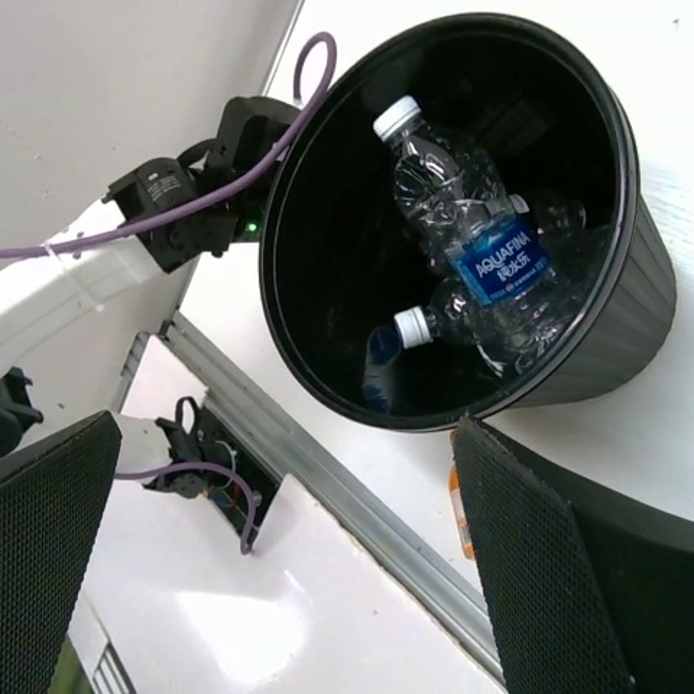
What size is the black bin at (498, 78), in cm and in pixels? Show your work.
Physical span ≈ 23.5 cm
Edges: (261, 284), (638, 171)
Span in the image = √((638 − 261)² + (284 − 171)²) = 394 px
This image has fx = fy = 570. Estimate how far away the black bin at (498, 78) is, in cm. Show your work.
Distance = focal length × physical span / span in the image = 570 × 23.5 / 394 = 34.0 cm
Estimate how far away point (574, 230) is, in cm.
44.4
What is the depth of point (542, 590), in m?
0.093
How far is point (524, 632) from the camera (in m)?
0.101
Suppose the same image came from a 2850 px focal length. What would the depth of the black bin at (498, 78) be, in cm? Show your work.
Distance = focal length × physical span / span in the image = 2850 × 23.5 / 394 = 170.0 cm
